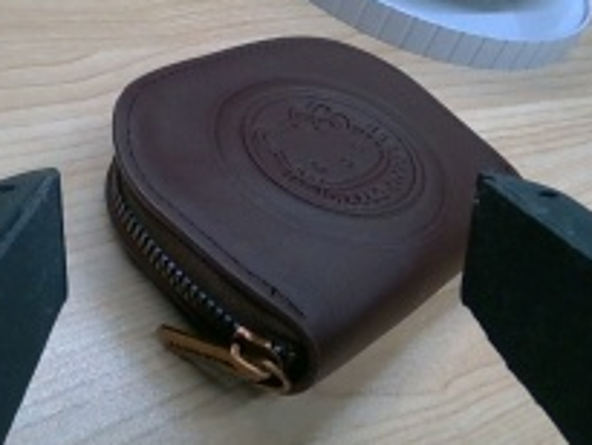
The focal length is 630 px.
closer one (the brown leather coin pouch at (287, 189), point (503, 67)):
The brown leather coin pouch at (287, 189).
point (371, 36) z distance from camera:
0.265 meters.
point (258, 13) range from camera:
0.251 meters.
depth to point (215, 125):
0.154 meters.
the brown leather coin pouch at (287, 189) distance from point (258, 13):
0.131 meters.
point (183, 99) / point (215, 125) distance:
0.011 meters.
point (336, 169) observed depth:
0.158 meters.
